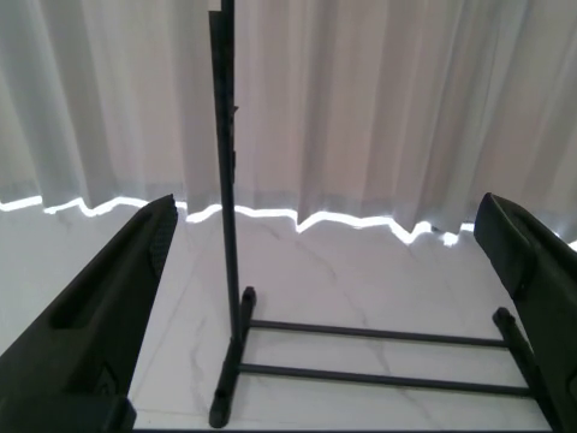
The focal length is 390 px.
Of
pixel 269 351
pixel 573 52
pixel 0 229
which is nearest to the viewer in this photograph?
pixel 269 351

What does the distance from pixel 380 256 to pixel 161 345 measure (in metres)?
0.746

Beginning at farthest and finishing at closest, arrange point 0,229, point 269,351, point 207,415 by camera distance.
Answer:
point 0,229, point 269,351, point 207,415

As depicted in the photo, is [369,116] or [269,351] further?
[369,116]

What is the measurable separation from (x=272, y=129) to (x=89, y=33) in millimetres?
650

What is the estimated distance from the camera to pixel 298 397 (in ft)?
2.853

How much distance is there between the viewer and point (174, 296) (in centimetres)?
114.0

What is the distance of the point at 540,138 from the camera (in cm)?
129.1

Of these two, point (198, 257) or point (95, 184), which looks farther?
point (95, 184)

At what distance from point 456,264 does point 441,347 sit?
404 mm

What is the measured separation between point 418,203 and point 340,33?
2.090 ft

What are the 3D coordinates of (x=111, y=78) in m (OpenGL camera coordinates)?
(-0.591, 0.460, -1.319)

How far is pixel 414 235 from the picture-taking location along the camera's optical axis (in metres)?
1.450

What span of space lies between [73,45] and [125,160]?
0.408 m

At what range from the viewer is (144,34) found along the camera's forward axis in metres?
1.226

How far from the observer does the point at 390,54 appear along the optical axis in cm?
120.8

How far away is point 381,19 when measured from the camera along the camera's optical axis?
45.81 inches

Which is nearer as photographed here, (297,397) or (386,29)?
(297,397)

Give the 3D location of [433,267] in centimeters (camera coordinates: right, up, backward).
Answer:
(48.3, -17.0, -129.8)

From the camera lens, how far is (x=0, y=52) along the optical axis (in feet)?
4.040

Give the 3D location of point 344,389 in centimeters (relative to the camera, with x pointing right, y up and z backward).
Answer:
(12.8, -39.3, -89.0)

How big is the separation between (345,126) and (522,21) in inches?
23.30

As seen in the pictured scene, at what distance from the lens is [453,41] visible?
1.161 metres
